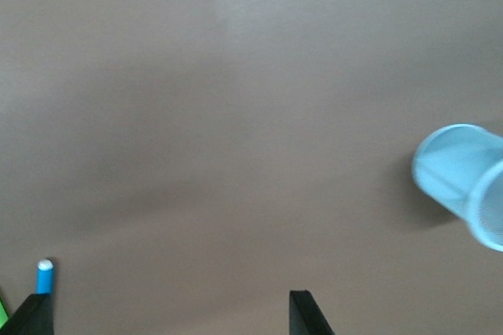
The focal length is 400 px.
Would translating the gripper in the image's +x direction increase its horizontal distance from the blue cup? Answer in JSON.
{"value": false}
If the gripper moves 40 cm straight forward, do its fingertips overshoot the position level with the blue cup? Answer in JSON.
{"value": true}
